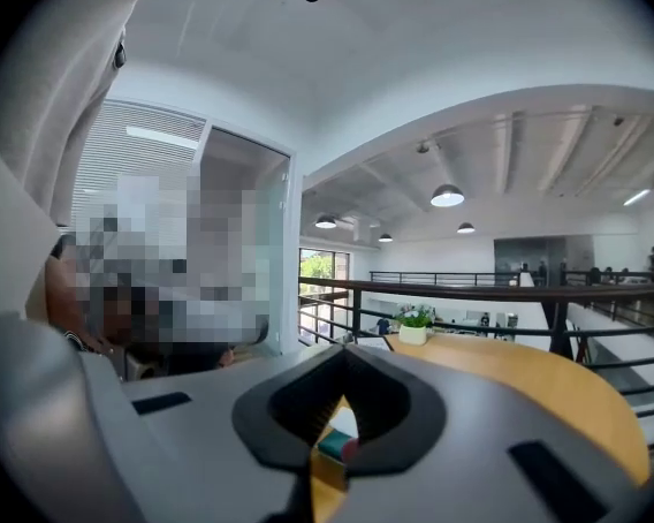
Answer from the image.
Relative to the spot at (461, 122), the spot at (264, 128) is further back by 68 centimetres.
From the lens, the spot at (476, 346) is about 52 centimetres away.
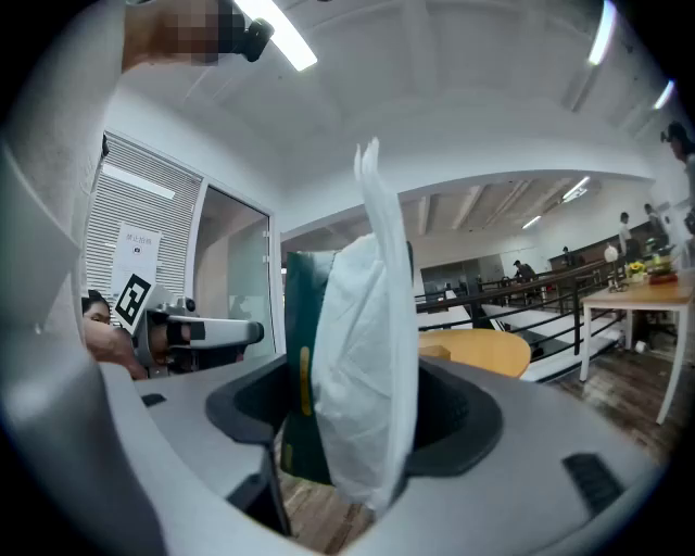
Relative to the spot at (302, 131), the spot at (492, 257) is further back by 279 centimetres.
From the lens, the spot at (312, 337) is about 8 centimetres away.
